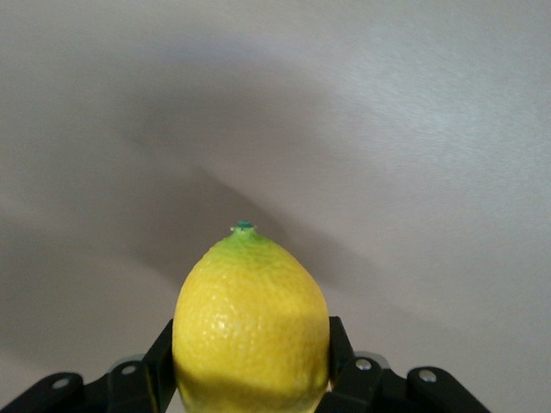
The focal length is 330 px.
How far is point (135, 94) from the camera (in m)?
0.165
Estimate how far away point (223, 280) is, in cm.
11.2
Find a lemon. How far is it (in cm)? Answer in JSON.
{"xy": [251, 324], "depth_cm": 10.3}
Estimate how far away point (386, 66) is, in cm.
14.9
